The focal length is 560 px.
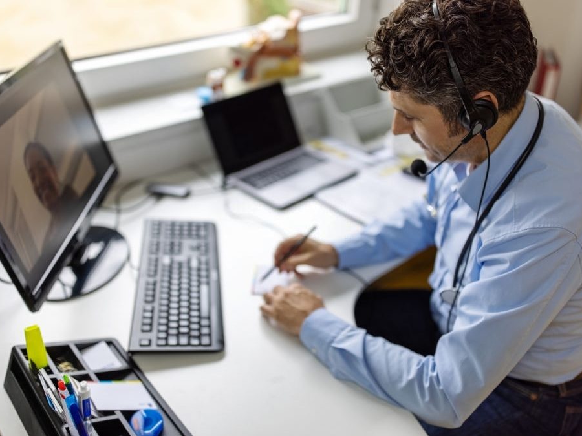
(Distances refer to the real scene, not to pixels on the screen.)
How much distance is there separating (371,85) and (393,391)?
125cm

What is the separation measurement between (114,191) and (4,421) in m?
0.78

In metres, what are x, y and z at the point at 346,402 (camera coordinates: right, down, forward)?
(0.10, 0.32, 0.97)

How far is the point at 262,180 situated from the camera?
1583 mm

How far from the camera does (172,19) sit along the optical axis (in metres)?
1.96

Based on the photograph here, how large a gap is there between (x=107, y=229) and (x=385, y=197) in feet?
2.43

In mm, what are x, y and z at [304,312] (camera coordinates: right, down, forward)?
(28, 187, 1098)

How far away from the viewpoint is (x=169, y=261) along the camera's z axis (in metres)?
1.25

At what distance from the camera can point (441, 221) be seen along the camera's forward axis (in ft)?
3.97

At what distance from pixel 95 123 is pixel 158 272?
41 centimetres

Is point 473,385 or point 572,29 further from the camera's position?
point 572,29

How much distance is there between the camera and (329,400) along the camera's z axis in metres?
0.97

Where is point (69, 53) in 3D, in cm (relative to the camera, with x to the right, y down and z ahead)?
(-66, -49, 167)

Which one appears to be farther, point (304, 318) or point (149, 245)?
point (149, 245)

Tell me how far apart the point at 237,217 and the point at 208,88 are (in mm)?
485

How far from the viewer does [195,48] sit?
1793 mm

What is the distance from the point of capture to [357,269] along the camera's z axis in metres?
1.32

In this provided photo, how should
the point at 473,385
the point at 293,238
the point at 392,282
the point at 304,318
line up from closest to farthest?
the point at 473,385
the point at 304,318
the point at 293,238
the point at 392,282

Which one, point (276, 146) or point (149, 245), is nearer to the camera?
point (149, 245)

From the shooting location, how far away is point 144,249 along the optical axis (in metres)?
1.27

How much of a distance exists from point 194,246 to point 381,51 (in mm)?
626

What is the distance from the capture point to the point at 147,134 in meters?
1.57

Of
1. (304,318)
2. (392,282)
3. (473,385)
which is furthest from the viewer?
(392,282)
